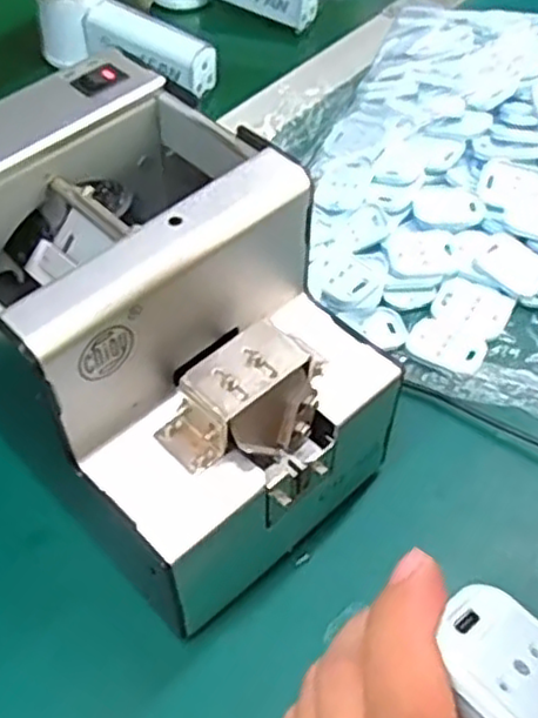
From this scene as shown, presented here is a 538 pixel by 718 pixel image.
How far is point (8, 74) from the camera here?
0.94 m

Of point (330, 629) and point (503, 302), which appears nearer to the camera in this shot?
point (330, 629)

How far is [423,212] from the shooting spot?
473mm

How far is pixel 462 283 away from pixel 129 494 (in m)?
0.24

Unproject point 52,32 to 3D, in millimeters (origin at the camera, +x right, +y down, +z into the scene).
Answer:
(-168, -253, 612)

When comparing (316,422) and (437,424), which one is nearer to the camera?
(316,422)

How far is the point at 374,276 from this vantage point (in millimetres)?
446

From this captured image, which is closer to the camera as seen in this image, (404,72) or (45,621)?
(45,621)

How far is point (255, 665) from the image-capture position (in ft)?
1.05

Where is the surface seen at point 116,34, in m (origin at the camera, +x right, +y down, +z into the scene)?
(-0.114, -0.242, 0.592)

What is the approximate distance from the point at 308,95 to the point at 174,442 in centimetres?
32.2

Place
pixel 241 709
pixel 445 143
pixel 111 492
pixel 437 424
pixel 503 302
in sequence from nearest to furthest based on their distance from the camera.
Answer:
pixel 111 492 < pixel 241 709 < pixel 437 424 < pixel 503 302 < pixel 445 143

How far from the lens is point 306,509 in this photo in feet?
1.11

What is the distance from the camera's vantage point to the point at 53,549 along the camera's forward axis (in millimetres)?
354

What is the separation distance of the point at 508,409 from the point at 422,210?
14.3cm

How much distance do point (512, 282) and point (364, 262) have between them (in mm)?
82

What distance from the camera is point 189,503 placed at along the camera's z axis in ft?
0.92

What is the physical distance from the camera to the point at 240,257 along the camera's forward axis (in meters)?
0.33

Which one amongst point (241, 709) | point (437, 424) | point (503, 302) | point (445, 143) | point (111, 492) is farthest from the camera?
point (445, 143)

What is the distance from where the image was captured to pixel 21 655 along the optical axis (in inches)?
13.05

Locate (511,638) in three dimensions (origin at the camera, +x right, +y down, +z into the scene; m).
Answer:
(0.055, 0.064, 0.181)

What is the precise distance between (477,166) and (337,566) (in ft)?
0.89

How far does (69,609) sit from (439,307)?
0.25 m
